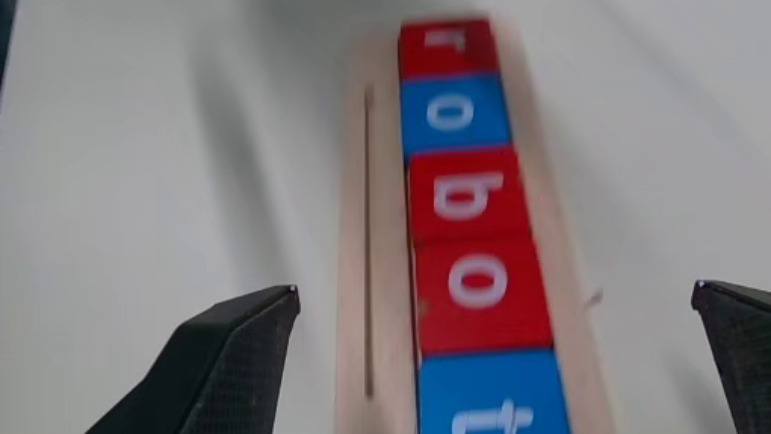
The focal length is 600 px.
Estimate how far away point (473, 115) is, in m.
0.173
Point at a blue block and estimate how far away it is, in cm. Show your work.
Pixel: (495, 428)
Edge pixels: (421, 432), (568, 425)
Size in pixels = √((568 - 421)² + (432 - 425)²) = 147 px
True size ≈ 3.0 cm
Distance from the camera = focal length · true size / size in pixels = 600 · 3.0 / 147 = 12.2 cm
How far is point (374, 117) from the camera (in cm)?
18.3
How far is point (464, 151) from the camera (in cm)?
16.5
